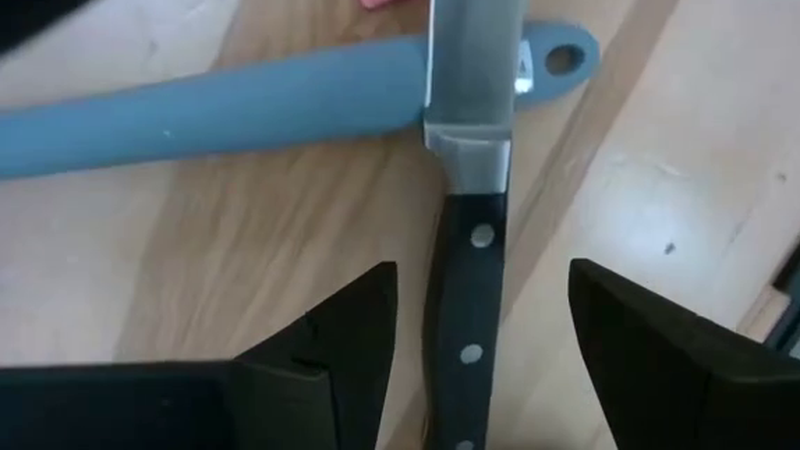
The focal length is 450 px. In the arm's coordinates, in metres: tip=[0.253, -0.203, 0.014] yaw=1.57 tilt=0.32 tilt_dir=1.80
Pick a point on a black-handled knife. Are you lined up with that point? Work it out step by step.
Black-handled knife: at (468, 296)
Going straight down, the gripper lands at: (482, 273)
Offset right in the picture ≈ -0.003 m
Offset up in the picture ≈ -0.006 m
Picture right, in the arm's axes = (cos(yaw), sin(yaw)) = (cos(1.57), sin(1.57)) = (0.001, 1.000)
Picture up, in the arm's axes = (-sin(yaw), cos(yaw)) = (-1.000, 0.001)
Move = offset right × picture right + offset up × picture up = -0.003 × (0.001, 1.000) + (-0.006) × (-1.000, 0.001) = (0.006, -0.003) m
New position = tip + move = (0.253, -0.203) + (0.006, -0.003) = (0.259, -0.206) m
Length of the move = √(0.006² + (-0.003)²) = 0.007 m
Lined up (within 0.02 m)? 0.007 < 0.02, so yes
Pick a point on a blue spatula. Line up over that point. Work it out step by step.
Blue spatula: at (209, 107)
Going straight down, the gripper lands at: (482, 273)
Offset right in the picture ≈ -0.059 m
Offset up in the picture ≈ 0.042 m
Picture right, in the arm's axes = (cos(yaw), sin(yaw)) = (cos(1.57), sin(1.57)) = (0.001, 1.000)
Picture up, in the arm's axes = (-sin(yaw), cos(yaw)) = (-1.000, 0.001)
Move = offset right × picture right + offset up × picture up = -0.059 × (0.001, 1.000) + 0.042 × (-1.000, 0.001) = (-0.042, -0.059) m
New position = tip + move = (0.253, -0.203) + (-0.042, -0.059) = (0.211, -0.262) m
Length of the move = √((-0.042)² + (-0.059)²) = 0.072 m
Lined up to begin with (within 0.02 m)? 0.072 ≥ 0.02, so no
